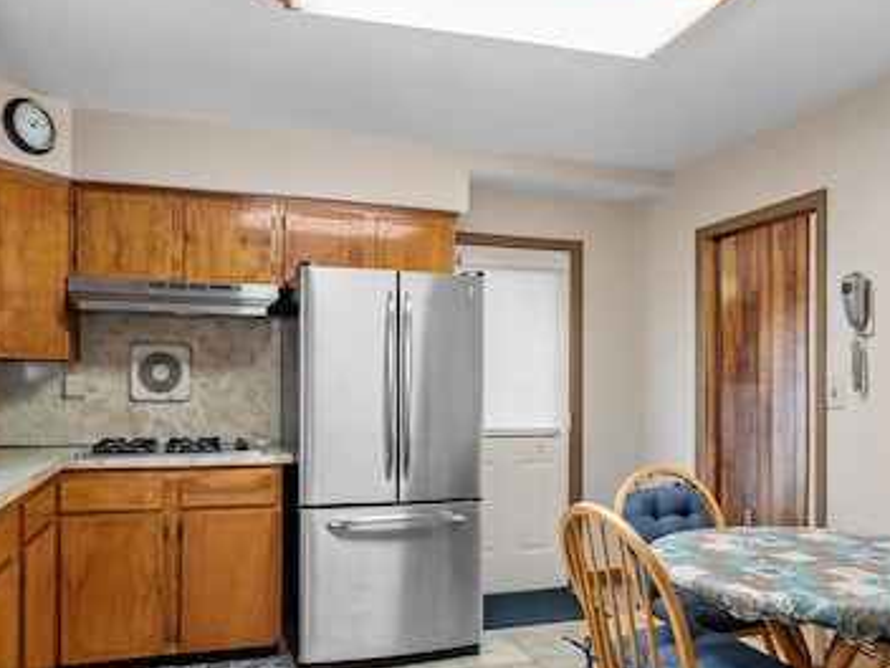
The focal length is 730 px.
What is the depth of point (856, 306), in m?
3.049
